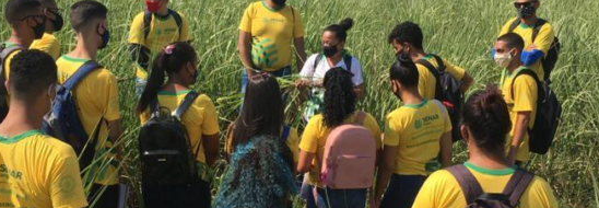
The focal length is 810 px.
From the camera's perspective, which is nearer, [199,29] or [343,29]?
[343,29]

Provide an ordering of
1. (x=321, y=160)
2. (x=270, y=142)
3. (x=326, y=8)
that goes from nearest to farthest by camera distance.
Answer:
(x=270, y=142)
(x=321, y=160)
(x=326, y=8)

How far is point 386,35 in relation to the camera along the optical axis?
805 centimetres

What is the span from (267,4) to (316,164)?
8.67 feet

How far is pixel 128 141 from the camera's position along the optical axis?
4904mm

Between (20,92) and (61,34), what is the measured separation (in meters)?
3.79

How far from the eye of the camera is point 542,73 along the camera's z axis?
600cm

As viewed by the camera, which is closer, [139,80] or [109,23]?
[139,80]

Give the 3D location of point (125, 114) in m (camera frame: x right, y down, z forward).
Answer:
(-1.10, 0.07, 5.08)

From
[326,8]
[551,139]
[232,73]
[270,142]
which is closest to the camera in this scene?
[270,142]

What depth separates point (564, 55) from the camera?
7.68 metres

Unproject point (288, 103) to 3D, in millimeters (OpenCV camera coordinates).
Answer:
(-80, -4, 5610)

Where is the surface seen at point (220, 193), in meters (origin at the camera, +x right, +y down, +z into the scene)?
(-0.26, 0.29, 2.62)

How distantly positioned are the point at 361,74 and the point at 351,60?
171 mm

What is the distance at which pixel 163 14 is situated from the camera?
20.7ft

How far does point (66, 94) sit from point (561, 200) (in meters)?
4.21

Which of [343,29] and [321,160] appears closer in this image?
[321,160]

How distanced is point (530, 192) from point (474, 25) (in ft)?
20.0

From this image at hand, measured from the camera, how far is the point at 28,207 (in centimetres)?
262

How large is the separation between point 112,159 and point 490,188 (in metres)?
1.85

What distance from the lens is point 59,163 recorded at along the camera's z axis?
255 centimetres

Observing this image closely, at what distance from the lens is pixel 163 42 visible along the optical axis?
6.22 m

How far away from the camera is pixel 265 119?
12.3 feet
